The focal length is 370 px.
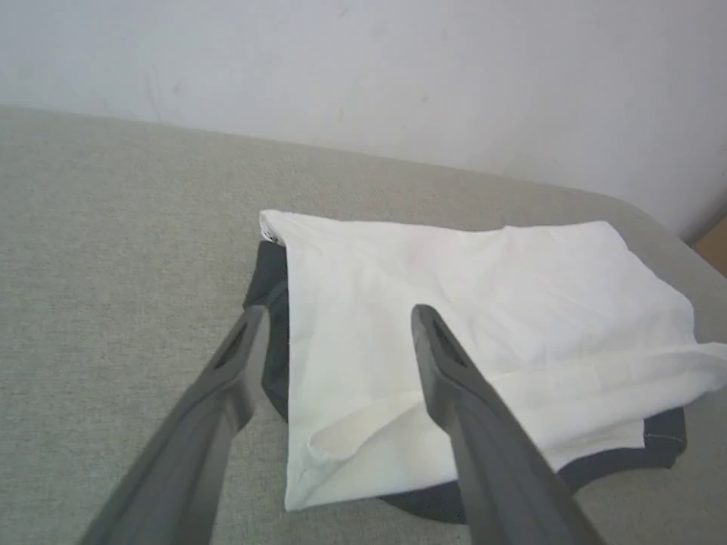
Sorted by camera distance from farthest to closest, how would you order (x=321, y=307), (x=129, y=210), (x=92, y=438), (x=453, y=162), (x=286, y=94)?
(x=453, y=162) → (x=286, y=94) → (x=129, y=210) → (x=321, y=307) → (x=92, y=438)

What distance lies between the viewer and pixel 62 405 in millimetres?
164

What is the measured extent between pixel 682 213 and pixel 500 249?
0.92 m

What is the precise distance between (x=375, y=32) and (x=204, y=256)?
1.367ft

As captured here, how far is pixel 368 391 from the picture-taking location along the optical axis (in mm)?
194

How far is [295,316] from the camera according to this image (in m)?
0.20

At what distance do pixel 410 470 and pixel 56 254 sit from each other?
0.768ft

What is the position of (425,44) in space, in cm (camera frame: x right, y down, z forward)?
(8.6, -32.2, 51.6)

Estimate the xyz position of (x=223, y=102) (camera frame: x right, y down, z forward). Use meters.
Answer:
(-0.199, -0.242, 0.516)

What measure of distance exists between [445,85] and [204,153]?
1.291 ft

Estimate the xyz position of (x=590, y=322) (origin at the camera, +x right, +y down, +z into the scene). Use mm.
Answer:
(173, 39, 288)

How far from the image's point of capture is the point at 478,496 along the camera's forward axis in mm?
62

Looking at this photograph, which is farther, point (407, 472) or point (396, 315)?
point (396, 315)

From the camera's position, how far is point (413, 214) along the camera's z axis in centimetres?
35.6

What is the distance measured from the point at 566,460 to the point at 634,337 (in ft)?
0.46

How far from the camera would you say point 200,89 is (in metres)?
0.50

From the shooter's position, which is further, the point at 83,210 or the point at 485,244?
the point at 485,244

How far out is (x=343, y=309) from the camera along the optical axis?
229 millimetres

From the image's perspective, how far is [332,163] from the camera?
0.40m

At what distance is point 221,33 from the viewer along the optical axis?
0.45 m

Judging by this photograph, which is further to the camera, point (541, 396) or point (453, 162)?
point (453, 162)

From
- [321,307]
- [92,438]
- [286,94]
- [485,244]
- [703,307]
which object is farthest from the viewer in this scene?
[286,94]

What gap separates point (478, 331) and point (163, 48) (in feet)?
1.65
